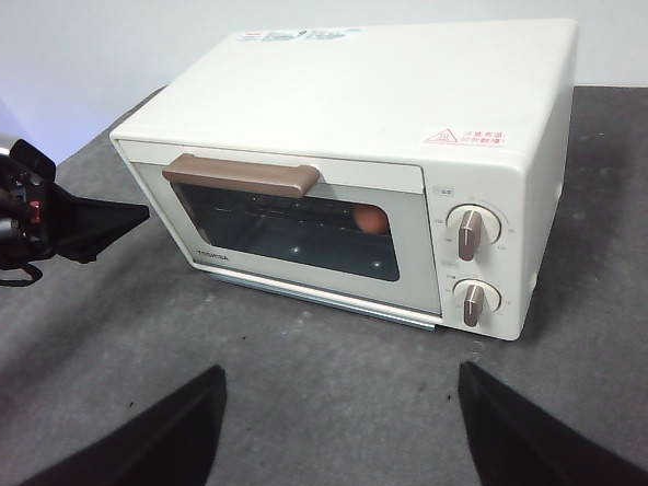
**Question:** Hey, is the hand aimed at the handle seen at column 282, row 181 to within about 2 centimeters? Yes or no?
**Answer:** No

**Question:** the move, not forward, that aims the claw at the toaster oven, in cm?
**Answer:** 2 to the right, 1 up

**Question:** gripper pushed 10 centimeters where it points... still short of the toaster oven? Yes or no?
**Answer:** Yes

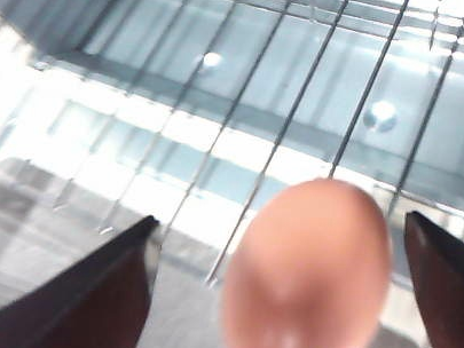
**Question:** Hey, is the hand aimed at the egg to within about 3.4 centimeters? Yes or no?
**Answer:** Yes

